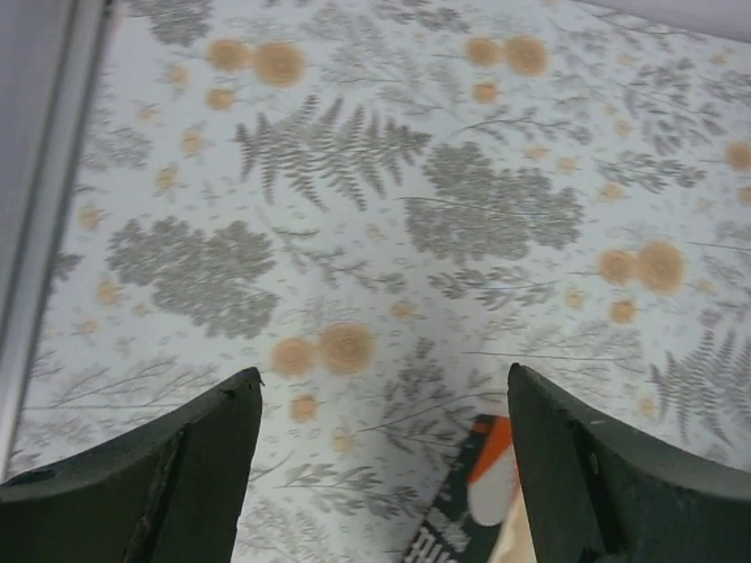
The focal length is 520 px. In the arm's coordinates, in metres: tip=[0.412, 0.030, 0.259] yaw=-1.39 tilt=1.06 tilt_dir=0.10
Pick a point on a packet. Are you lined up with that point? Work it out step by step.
Packet: pixel (469, 521)
Spot straight below the gripper: (343, 402)
Error right in the picture ~ 0.074 m
Error up in the picture ~ -0.074 m
Picture right, in the arm's axes = (cos(yaw), sin(yaw)) = (cos(-1.39), sin(-1.39)) = (0.180, -0.984)
Picture up, in the arm's axes = (-sin(yaw), cos(yaw)) = (0.984, 0.180)
Move = error right * picture right + error up * picture up = 0.074 * (0.180, -0.984) + (-0.074) * (0.984, 0.180) = (-0.059, -0.086) m
New position = tip + move = (0.412, 0.030) + (-0.059, -0.086) = (0.353, -0.056) m
Distance to move = sqrt((-0.059)**2 + (-0.086)**2) = 0.104 m
Lined up (within 0.02 m)? 0.104 >= 0.02, so no
